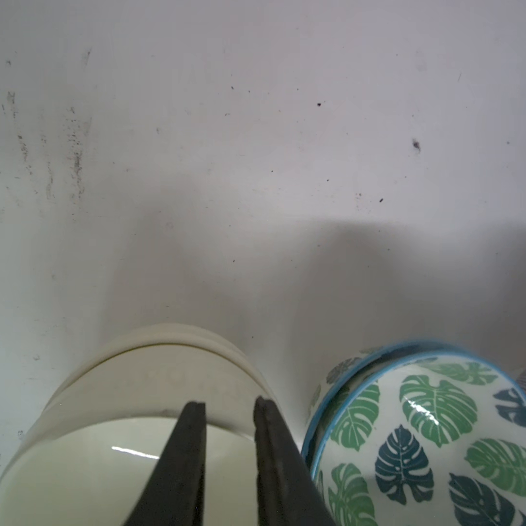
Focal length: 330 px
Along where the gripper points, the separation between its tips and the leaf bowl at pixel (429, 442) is 5.9 centimeters.
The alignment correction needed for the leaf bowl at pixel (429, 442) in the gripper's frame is 11.9 centimeters right and 10.6 centimeters down.
